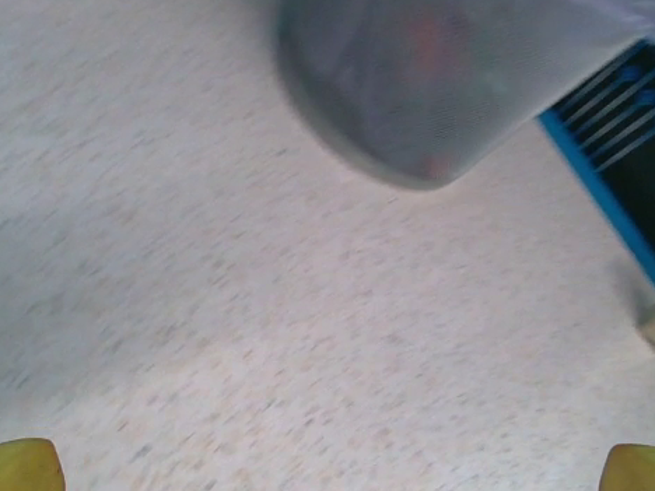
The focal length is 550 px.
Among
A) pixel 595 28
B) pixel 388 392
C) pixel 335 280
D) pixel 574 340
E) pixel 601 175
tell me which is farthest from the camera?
pixel 601 175

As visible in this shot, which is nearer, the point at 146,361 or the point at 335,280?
the point at 146,361

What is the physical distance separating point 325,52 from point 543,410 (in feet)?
1.067

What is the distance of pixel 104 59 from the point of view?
1.263 feet

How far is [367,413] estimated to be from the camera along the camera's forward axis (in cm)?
34.3

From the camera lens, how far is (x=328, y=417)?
1.074 feet

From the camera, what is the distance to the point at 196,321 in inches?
12.51

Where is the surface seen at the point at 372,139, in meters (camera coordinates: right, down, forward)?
(0.035, -0.083, 0.431)

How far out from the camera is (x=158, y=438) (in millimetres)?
274

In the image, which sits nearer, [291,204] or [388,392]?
[388,392]

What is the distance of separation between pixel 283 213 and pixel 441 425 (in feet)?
0.606

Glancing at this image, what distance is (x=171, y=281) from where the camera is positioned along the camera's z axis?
0.323m

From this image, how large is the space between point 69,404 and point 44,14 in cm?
27.3

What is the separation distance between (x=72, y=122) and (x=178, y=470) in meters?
0.224

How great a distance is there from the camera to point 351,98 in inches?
16.31

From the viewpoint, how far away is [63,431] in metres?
0.254

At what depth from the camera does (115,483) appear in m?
0.254

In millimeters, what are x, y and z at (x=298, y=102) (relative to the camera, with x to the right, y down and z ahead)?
(-24, -117, 455)

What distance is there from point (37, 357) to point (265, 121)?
0.247m

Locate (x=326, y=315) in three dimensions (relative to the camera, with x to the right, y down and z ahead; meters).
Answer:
(-0.001, 0.048, 0.367)

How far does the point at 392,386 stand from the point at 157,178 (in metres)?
0.208

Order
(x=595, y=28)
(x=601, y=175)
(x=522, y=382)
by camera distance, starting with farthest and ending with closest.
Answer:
(x=601, y=175) > (x=522, y=382) > (x=595, y=28)

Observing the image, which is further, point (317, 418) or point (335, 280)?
point (335, 280)
